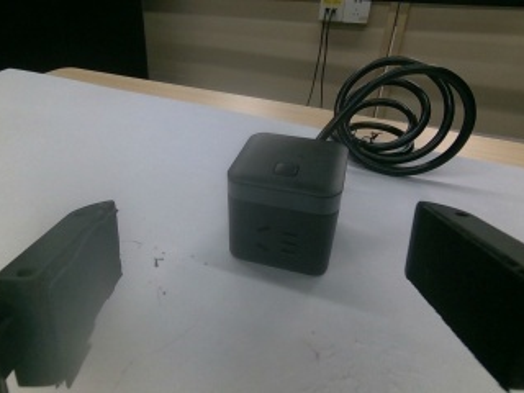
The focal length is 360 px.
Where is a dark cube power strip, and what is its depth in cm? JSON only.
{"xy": [285, 202], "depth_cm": 17.8}
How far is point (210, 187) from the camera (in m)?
0.276
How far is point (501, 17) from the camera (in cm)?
109.7
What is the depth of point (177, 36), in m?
1.567
